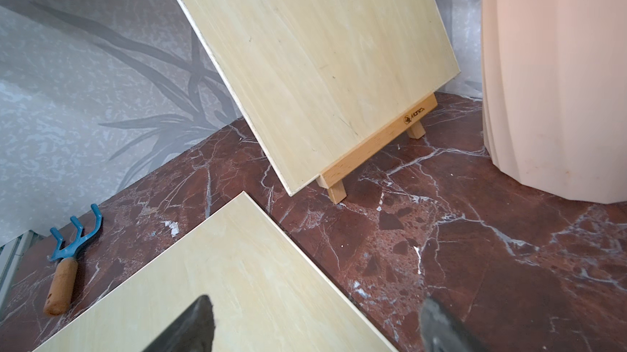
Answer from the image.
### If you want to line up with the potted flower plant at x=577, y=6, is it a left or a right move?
Right.

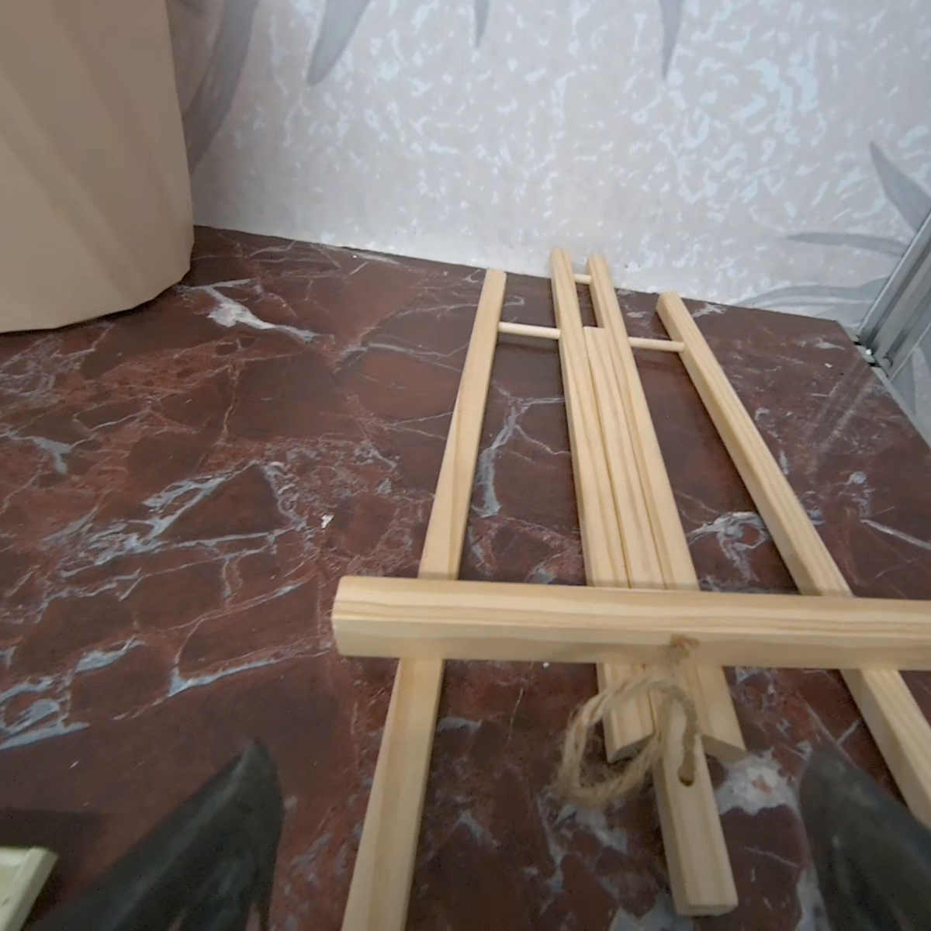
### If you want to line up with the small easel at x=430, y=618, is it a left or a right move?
Left.

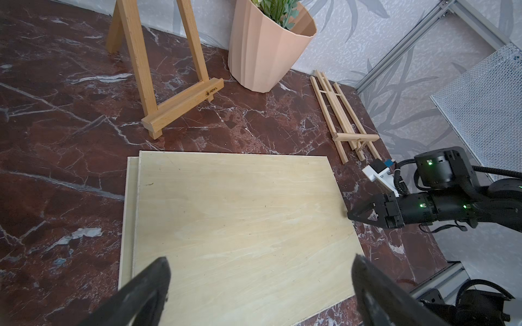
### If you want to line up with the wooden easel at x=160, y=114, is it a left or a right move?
Left.

